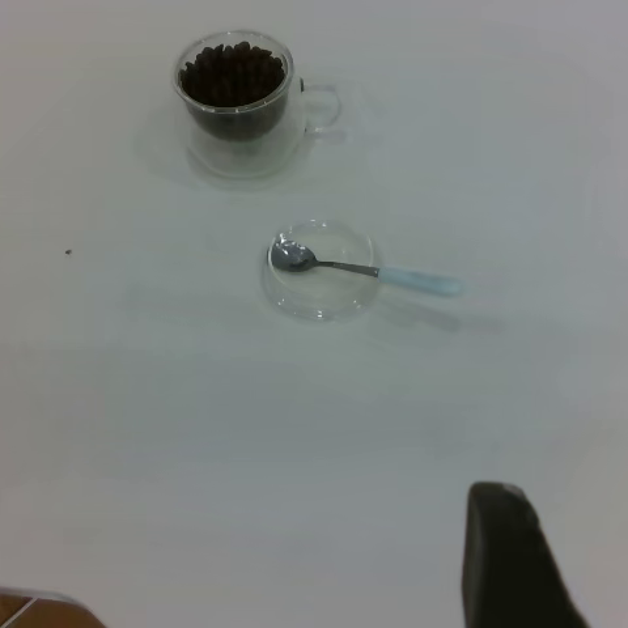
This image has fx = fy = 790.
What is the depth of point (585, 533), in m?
0.464
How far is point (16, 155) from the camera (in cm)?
64.0
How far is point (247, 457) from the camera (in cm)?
49.6
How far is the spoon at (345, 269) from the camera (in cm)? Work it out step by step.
Physical size ≈ 13.4 cm
Edge pixels: (271, 252), (456, 295)
Size in pixels = √((456 - 271)² + (295 - 252)²) = 190 px
Distance from the camera = focal length × physical size / size in pixels = 790 × 13.4 / 190 = 55.7 cm
